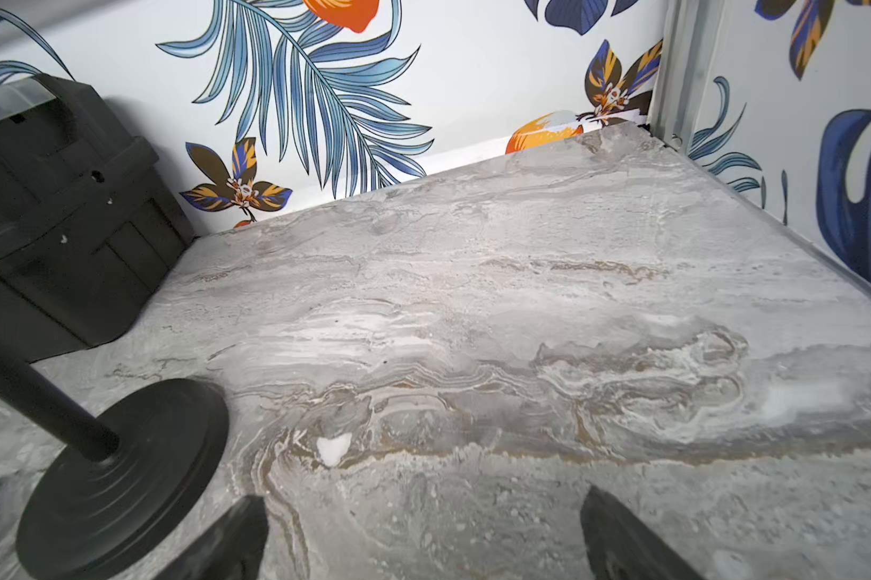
Q1. How much lateral travel brings the tool tip in line with the black toolbox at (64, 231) (meters)? Use a full sentence.
A1. The off-center distance of the black toolbox from the gripper centerline is 0.305 m to the left.

Q2. Using the camera on my hand, how far up or down is the black toolbox from where I point (meters)? Use a full sentence.
A2. In the tool frame, the up-or-down offset from the tool line to the black toolbox is 0.012 m up.

Q3. Along the approach direction, how far is the black toolbox past the fingertips (meters)? Use a full sentence.
A3. Along the gripper's pointing direction, the black toolbox lies ahead of the fingertips by 0.227 m.

